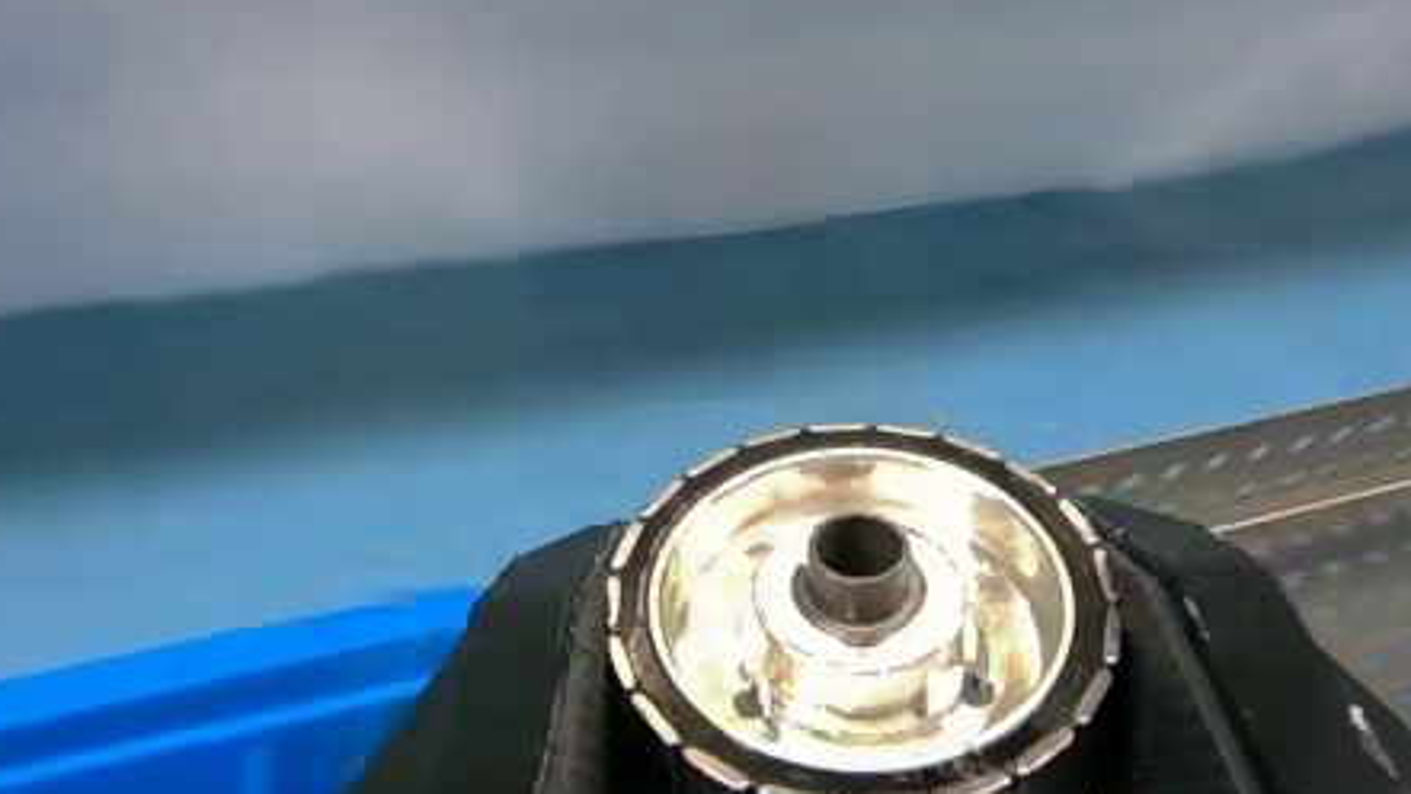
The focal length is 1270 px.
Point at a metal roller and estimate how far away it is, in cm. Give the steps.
Pixel: (868, 625)
Edge pixels: (628, 699), (1099, 699)
Size in the image = 1099 - 628 = 471 px
True size ~ 2.9 cm
Distance = focal length * true size / size in the image = 1270 * 2.9 / 471 = 7.8 cm
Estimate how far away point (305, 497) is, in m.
0.455
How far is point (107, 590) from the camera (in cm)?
41.7
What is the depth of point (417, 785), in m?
0.065
